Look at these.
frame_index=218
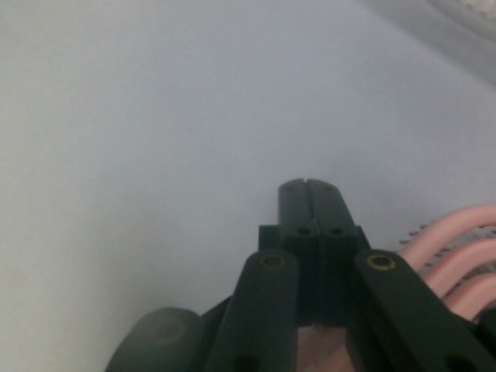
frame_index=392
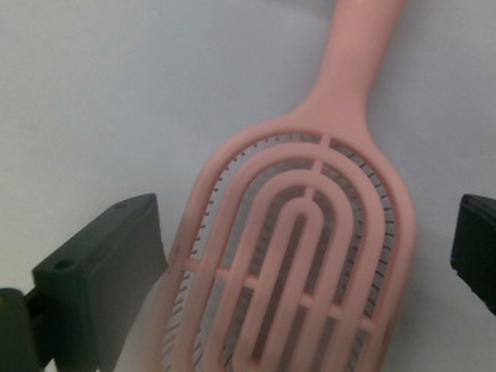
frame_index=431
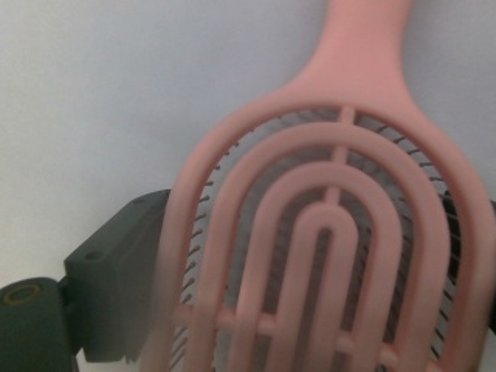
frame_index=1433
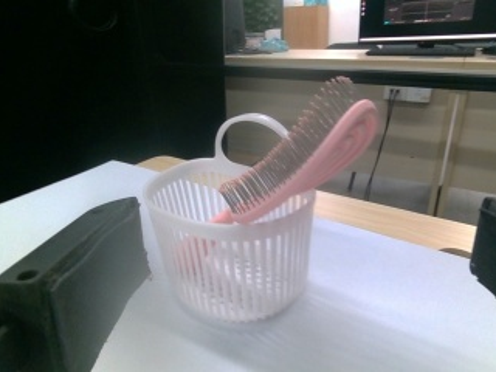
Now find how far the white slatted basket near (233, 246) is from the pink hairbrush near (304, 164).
8.0 cm.
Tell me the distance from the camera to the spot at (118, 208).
8.0 cm.
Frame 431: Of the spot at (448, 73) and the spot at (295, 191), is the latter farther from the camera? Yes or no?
No.
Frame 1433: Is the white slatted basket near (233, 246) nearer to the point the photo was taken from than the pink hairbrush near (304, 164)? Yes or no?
No.
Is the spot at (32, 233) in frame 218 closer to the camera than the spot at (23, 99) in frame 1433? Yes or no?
Yes.
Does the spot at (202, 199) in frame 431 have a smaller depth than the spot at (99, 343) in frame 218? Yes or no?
Yes.
